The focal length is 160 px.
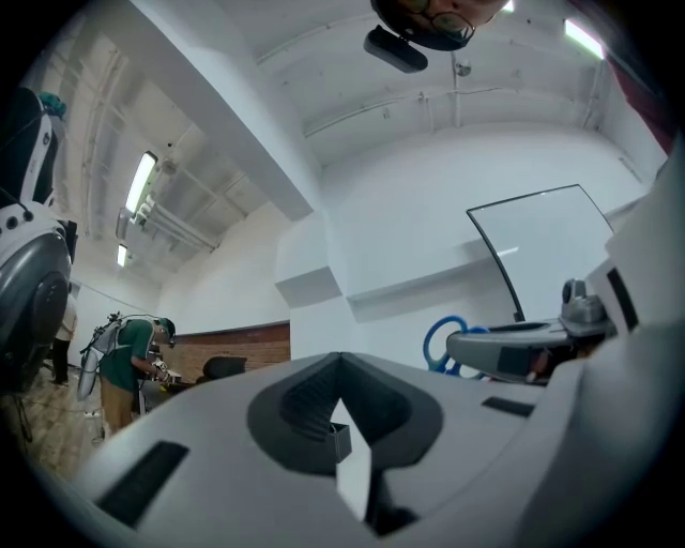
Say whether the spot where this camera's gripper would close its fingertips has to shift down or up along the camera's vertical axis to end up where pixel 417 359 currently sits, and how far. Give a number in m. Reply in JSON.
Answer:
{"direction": "down", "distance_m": 0.442}

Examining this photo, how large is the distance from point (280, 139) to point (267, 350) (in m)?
1.679

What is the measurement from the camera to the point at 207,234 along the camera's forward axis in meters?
2.308

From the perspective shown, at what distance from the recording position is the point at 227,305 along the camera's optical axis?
1.493 meters

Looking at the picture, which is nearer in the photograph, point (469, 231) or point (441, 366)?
point (441, 366)

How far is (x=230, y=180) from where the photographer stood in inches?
68.03

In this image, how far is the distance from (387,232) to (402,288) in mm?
386

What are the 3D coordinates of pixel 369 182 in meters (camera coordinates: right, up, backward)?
(0.253, 0.823, -1.336)

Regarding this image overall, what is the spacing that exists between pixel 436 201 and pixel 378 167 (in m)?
0.719

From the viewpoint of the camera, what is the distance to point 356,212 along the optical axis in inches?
48.74

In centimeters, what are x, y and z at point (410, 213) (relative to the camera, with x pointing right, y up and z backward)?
(48.2, 42.1, -104.6)

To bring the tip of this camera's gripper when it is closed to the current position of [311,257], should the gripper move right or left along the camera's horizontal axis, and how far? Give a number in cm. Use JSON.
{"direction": "left", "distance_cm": 19.1}

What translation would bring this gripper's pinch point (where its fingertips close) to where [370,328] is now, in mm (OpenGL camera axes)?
(179, -301, -889)

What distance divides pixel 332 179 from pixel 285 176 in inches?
32.76

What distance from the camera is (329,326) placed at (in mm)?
911

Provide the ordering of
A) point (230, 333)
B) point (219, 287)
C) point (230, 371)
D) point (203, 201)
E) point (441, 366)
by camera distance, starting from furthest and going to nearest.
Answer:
point (203, 201), point (219, 287), point (230, 333), point (230, 371), point (441, 366)

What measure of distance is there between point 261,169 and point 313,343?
109.5 centimetres

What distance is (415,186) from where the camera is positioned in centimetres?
112.6

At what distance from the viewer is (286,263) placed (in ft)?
3.423

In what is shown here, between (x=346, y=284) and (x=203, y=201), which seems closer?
(x=346, y=284)

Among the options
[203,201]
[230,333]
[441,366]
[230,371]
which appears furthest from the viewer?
[203,201]

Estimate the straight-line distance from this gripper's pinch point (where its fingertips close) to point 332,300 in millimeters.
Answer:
878

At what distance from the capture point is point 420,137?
4.572 ft

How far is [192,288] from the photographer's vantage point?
210.7 cm

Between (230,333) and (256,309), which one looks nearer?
(256,309)

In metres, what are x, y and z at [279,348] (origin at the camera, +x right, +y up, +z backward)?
(-0.508, -0.619, -1.207)

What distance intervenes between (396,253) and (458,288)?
0.455 meters
